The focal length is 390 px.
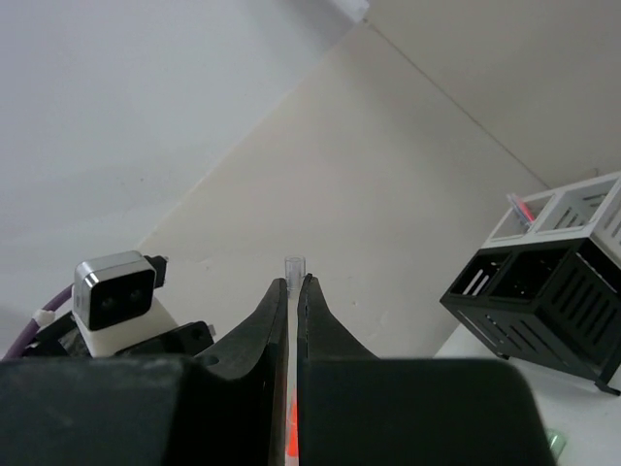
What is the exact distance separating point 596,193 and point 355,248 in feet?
1.309

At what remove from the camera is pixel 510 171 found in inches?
31.97

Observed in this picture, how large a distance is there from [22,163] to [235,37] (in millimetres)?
471

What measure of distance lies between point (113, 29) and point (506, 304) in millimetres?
839

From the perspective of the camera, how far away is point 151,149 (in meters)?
0.734

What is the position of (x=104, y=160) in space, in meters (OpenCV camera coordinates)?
(-0.394, -0.142, 0.721)

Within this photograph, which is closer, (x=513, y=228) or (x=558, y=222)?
(x=558, y=222)

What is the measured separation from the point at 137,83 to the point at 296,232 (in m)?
0.426

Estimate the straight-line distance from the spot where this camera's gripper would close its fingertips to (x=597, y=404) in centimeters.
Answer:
42.8

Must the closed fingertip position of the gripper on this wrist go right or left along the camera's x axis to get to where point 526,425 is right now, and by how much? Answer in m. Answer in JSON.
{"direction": "right", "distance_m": 0.022}

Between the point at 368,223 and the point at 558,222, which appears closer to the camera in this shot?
the point at 558,222

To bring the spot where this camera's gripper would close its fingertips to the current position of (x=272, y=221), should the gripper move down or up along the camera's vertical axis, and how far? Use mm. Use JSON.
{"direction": "up", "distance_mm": 46}

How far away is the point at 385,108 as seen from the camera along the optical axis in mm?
795

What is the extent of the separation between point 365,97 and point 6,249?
740 mm

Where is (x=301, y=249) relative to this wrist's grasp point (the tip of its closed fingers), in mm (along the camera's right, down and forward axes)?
(-16, 7, 595)

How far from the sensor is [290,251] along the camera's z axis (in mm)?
741

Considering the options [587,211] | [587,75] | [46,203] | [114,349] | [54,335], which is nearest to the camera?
[114,349]

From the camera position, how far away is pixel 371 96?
2.604 feet

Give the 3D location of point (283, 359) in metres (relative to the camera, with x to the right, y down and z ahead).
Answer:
(-0.006, 0.025, 0.077)

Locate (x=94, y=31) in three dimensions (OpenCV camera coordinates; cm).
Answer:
(-42.6, -39.9, 74.0)

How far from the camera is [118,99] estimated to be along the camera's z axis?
2.408ft

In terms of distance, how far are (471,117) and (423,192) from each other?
20.0 cm

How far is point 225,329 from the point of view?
0.714 metres

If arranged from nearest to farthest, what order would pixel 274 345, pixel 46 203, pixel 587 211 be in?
pixel 274 345 < pixel 587 211 < pixel 46 203

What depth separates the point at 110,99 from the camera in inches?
28.82

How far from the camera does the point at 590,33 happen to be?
51.4 centimetres

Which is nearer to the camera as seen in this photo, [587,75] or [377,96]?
[587,75]
